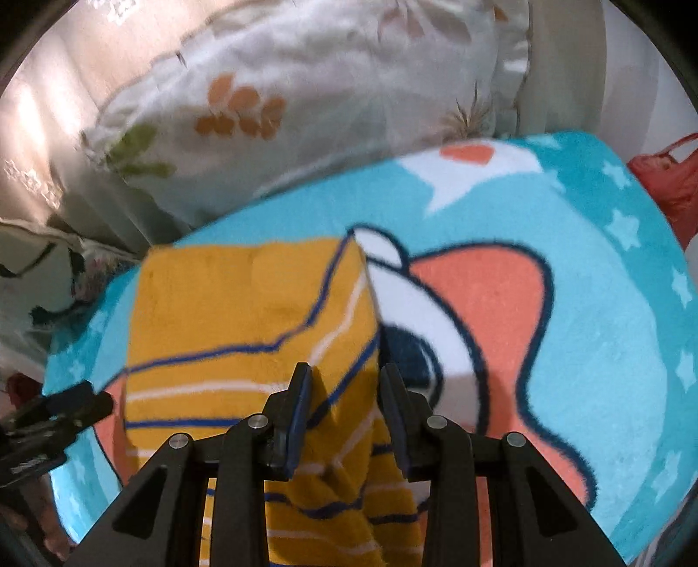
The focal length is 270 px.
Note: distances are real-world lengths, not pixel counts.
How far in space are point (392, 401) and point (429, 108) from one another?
0.833ft

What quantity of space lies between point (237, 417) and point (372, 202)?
20.5 cm

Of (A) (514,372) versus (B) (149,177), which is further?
(B) (149,177)

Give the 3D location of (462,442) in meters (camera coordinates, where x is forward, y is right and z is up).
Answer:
(0.065, 0.034, -0.041)

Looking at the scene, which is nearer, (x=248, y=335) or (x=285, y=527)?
(x=285, y=527)

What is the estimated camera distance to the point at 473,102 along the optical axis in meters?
0.20

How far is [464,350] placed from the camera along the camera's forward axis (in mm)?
162

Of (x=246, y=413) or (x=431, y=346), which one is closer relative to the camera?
(x=246, y=413)

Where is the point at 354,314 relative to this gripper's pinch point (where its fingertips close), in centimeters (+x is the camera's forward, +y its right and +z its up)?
(2.0, 0.4, 2.8)

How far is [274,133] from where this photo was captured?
0.20 meters

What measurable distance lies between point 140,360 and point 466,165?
1.097 feet

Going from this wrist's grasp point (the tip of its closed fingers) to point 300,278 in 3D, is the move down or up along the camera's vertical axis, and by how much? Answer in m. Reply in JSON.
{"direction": "up", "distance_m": 0.050}

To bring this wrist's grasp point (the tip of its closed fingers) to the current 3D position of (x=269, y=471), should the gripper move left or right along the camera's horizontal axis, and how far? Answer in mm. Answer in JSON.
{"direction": "left", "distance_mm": 23}

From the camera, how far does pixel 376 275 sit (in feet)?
0.67

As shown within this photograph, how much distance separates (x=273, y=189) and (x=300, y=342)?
196mm

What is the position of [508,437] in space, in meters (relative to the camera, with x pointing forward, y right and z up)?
(0.065, 0.051, -0.043)

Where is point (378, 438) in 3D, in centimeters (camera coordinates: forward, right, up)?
(11.9, 1.6, -6.8)

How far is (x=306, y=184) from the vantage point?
26.7cm

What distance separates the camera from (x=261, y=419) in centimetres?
7.8

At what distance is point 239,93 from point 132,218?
0.26m

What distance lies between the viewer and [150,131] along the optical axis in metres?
0.16

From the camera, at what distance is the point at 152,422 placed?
13.5cm

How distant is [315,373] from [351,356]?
0.02 metres

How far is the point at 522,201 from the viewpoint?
0.19 metres

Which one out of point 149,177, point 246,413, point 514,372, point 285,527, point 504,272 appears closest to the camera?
point 285,527

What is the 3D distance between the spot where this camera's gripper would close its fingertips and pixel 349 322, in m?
0.03

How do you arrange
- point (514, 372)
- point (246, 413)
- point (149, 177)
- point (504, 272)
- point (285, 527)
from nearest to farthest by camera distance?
1. point (285, 527)
2. point (246, 413)
3. point (514, 372)
4. point (504, 272)
5. point (149, 177)
